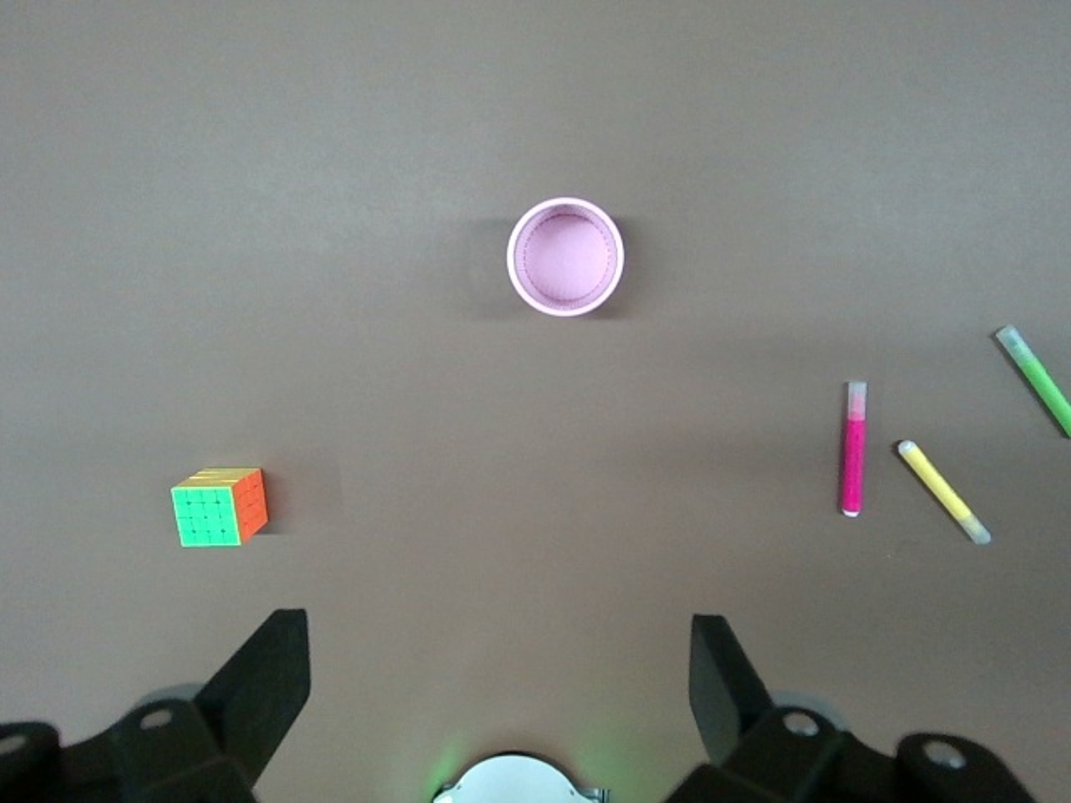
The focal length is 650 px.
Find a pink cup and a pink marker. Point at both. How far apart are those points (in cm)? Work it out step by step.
Pink cup: pixel (568, 255), depth: about 59.0 cm
Pink marker: pixel (854, 454), depth: about 61.3 cm
Offset in the image plane: about 32.8 cm
Depth offset = 61.3 - 59.0 = 2.3 cm
Straight-line distance = sqrt(offset in the image plane^2 + depth offset^2) = sqrt(32.8^2 + 2.3^2) = 32.9 cm
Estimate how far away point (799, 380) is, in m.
0.609
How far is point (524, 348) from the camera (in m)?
0.617
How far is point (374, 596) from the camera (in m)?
0.685
